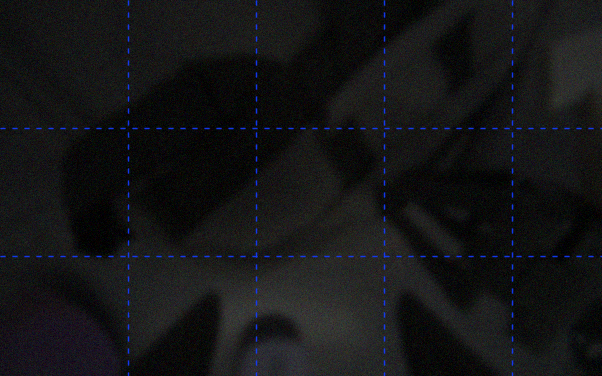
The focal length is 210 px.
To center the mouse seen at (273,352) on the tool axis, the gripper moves 2.2 centimeters to the left and 10.2 centimeters down.
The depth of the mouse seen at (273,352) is 17.0 centimeters.
